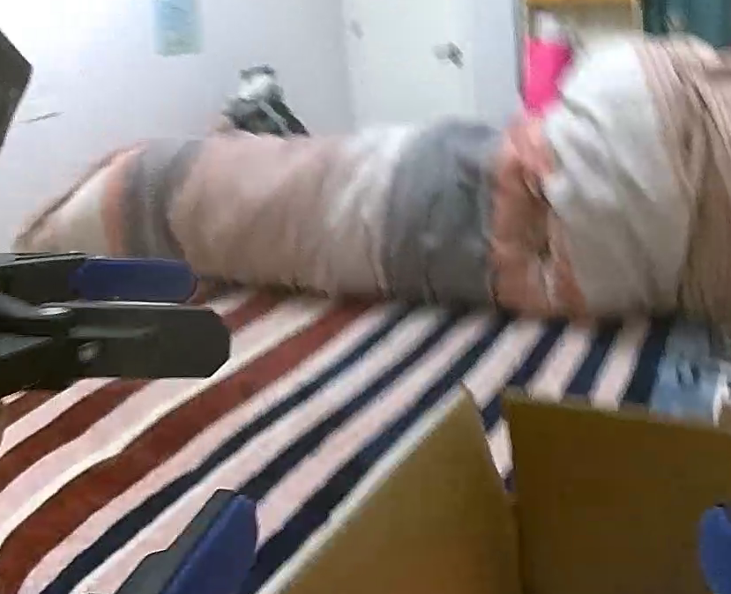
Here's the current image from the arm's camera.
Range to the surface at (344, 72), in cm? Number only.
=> 355.3
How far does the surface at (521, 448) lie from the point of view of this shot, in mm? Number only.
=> 245
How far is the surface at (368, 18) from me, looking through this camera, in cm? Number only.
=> 336.1
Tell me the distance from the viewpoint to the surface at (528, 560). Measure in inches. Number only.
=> 10.8
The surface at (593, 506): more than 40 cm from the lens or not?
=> no
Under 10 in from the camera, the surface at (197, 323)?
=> yes
